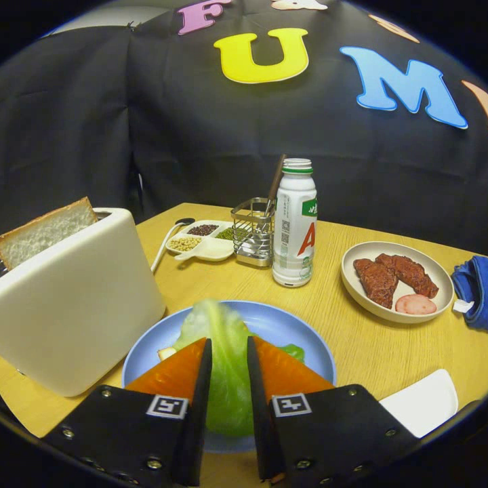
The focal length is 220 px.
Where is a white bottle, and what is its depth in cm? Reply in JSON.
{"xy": [297, 190], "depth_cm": 25.4}
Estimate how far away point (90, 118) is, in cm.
55.4
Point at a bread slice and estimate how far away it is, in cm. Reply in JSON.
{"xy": [50, 232], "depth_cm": 15.8}
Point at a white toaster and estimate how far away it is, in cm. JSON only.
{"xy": [62, 312], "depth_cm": 14.2}
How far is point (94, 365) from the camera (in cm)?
17.3
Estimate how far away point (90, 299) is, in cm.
17.1
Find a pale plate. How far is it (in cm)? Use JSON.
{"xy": [369, 249], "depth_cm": 36.9}
